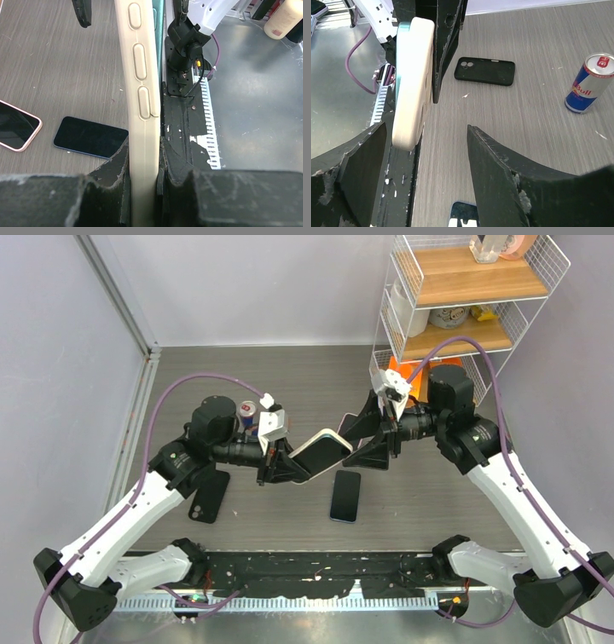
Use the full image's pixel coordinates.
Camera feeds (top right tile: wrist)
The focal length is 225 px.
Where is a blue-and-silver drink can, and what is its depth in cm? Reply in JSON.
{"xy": [592, 82], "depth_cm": 39.6}
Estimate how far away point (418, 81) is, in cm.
11.5
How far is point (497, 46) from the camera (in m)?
0.64
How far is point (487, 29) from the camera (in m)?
0.68
